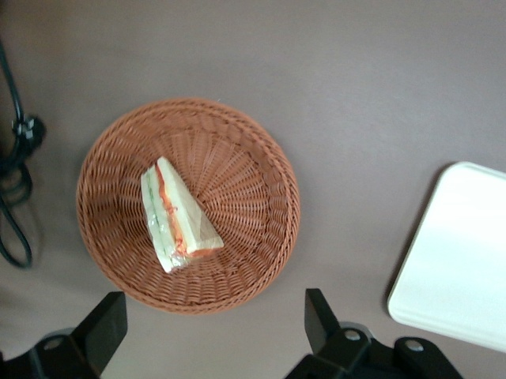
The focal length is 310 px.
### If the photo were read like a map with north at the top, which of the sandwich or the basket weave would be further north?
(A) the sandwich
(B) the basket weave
(B)

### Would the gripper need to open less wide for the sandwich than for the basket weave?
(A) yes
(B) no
(A)

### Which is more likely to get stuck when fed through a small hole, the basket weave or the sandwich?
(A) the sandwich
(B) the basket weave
(B)

